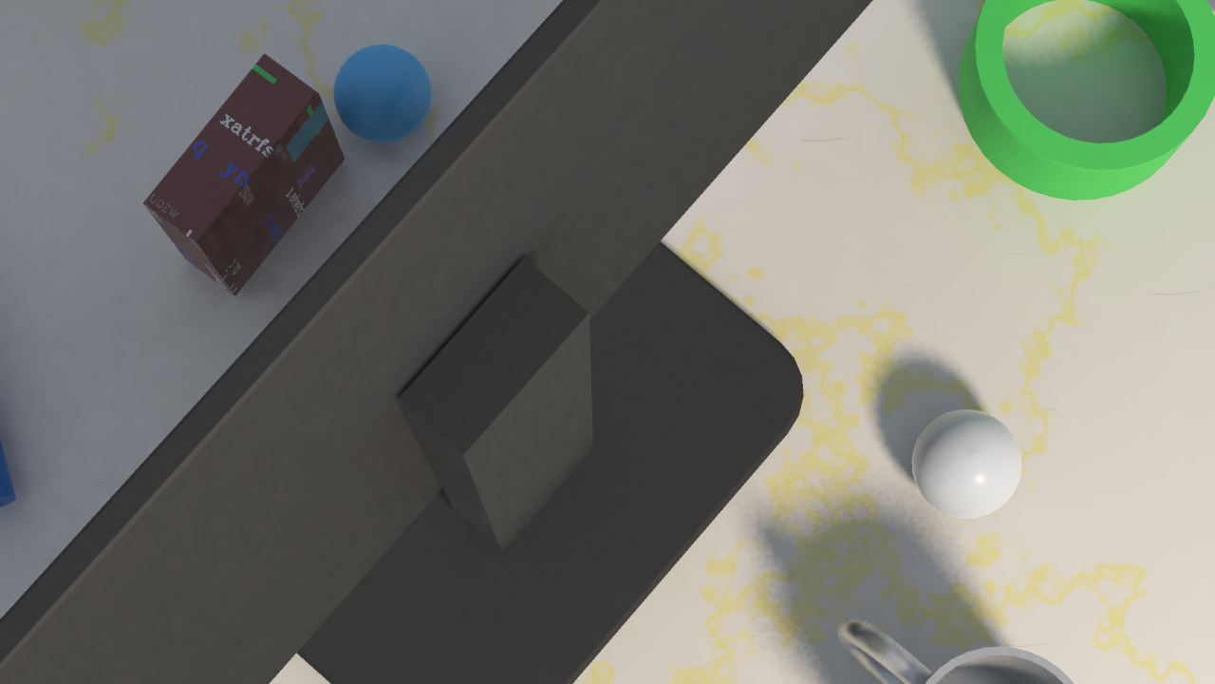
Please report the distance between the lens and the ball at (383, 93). 96.1 cm.
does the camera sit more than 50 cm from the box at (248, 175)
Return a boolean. True
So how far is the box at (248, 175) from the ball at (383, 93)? 8.6 cm.
